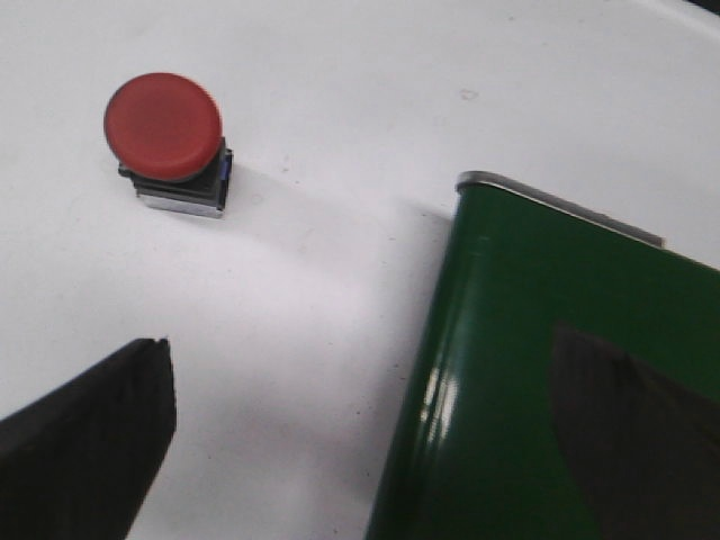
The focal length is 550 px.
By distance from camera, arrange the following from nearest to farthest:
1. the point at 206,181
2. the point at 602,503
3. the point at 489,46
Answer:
the point at 602,503
the point at 206,181
the point at 489,46

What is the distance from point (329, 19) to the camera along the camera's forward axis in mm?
292

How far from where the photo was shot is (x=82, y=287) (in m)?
0.242

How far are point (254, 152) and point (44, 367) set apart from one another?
0.131m

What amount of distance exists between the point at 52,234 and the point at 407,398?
170mm

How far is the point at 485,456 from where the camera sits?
0.625 feet

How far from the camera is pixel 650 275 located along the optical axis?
216 mm

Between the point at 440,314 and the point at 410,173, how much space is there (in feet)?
0.327

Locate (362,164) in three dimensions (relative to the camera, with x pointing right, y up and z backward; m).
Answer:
(0.001, 0.040, -0.277)

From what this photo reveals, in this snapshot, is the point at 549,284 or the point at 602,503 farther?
the point at 549,284

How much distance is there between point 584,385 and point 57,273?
0.728 ft

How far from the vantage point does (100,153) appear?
0.256 metres

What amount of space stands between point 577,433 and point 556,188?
0.689 feet

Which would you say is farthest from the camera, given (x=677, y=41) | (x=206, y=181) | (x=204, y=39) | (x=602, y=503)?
(x=677, y=41)

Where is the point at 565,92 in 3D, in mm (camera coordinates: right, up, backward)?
(113, 84, -308)

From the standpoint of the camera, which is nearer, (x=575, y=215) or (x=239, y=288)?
(x=575, y=215)

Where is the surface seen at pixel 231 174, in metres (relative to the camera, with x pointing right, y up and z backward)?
(-0.062, 0.034, -0.264)

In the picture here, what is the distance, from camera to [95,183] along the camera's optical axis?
0.828 feet

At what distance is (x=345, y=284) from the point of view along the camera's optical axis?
26.2cm

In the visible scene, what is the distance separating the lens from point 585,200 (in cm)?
29.6

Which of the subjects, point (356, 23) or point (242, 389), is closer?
point (242, 389)

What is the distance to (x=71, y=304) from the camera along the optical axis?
24.0 centimetres

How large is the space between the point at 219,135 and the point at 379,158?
104 millimetres
